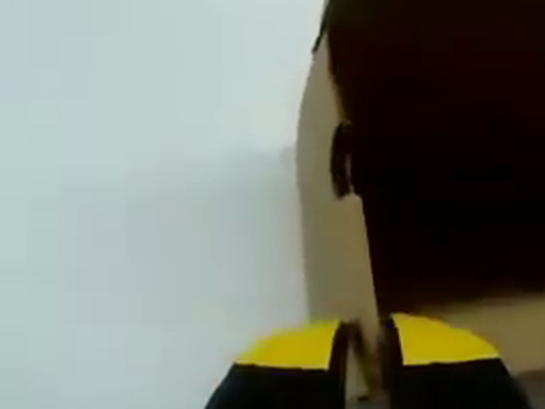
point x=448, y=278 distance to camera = 20 cm
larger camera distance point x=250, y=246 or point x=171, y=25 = point x=171, y=25
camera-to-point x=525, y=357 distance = 18 cm
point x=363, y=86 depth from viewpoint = 21 cm
